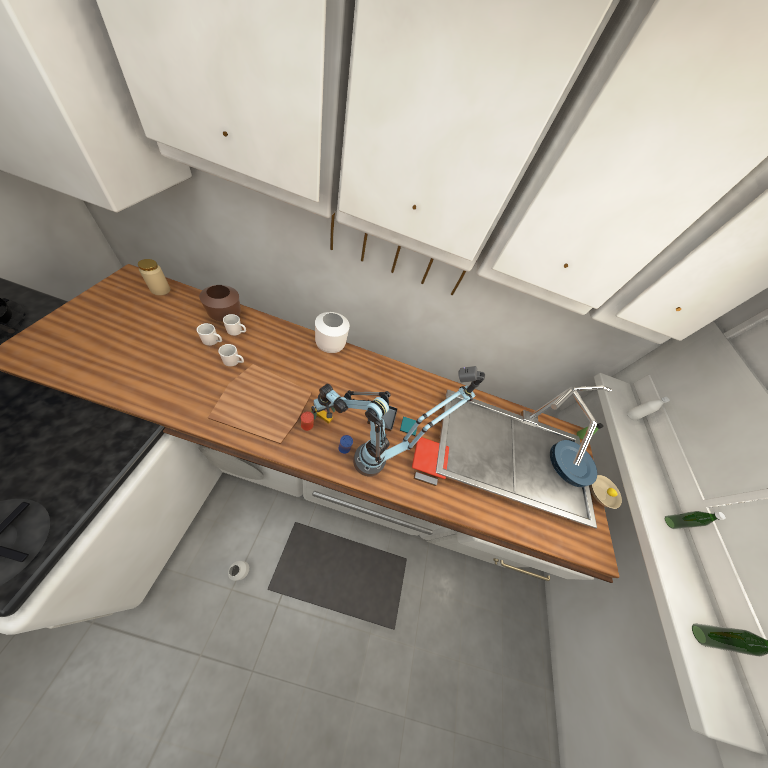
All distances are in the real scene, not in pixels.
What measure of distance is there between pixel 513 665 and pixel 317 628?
1.309m

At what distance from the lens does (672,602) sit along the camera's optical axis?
118.2cm

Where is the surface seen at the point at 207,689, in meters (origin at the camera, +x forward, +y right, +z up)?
(1.445, -0.931, -1.611)

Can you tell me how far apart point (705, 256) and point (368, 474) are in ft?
5.494

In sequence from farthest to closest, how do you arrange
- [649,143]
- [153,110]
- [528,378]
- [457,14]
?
[528,378], [153,110], [649,143], [457,14]

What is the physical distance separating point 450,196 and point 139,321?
1719 millimetres

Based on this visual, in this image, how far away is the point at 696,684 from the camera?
103.3 cm

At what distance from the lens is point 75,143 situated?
116.4 cm

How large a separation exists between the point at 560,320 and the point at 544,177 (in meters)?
1.053

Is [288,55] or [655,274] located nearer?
[288,55]

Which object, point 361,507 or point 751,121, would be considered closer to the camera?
point 751,121

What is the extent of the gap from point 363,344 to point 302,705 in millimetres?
2391

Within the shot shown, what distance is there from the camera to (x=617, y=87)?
839 mm

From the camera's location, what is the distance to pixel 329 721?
1.482 meters

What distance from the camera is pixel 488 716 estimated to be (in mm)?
1636

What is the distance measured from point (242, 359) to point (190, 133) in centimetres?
102.2

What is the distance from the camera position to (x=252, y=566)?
5.792 ft

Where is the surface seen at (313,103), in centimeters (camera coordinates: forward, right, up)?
(104.3, -26.8, 106.7)

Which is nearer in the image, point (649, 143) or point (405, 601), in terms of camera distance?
point (649, 143)

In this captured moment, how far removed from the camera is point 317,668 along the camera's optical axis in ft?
5.187

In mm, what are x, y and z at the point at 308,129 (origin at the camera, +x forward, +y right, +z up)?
(1108, -305, 1029)

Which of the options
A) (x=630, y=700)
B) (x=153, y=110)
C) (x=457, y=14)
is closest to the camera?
(x=457, y=14)

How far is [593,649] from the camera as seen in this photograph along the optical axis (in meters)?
1.634
